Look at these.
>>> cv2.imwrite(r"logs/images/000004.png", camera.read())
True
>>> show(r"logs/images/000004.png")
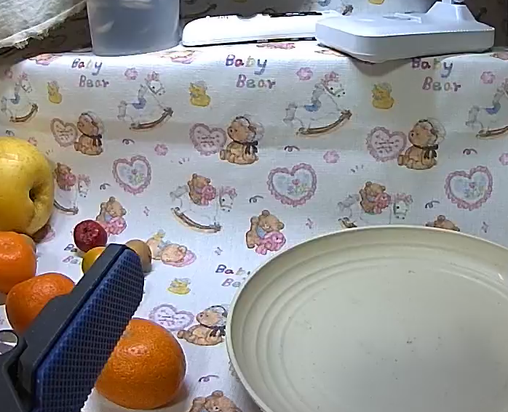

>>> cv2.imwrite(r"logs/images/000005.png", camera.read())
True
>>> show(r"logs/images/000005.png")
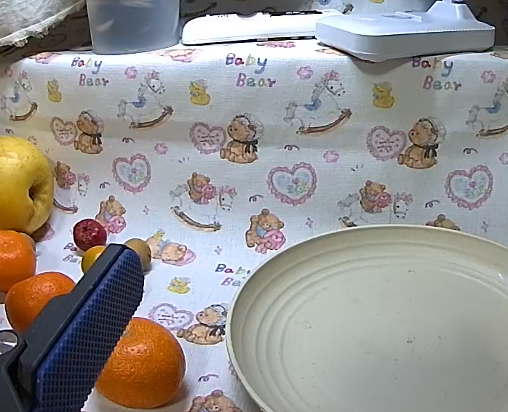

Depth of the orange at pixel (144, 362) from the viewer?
It's 197 mm away.
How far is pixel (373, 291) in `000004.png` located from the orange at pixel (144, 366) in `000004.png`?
Close to 154 mm.
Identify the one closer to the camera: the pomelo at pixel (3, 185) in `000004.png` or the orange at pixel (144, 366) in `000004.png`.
The orange is nearer the lens.
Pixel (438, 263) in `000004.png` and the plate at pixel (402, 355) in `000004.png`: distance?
87 mm
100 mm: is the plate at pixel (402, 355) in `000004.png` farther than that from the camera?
yep
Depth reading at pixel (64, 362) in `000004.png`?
Depth: 82 mm.
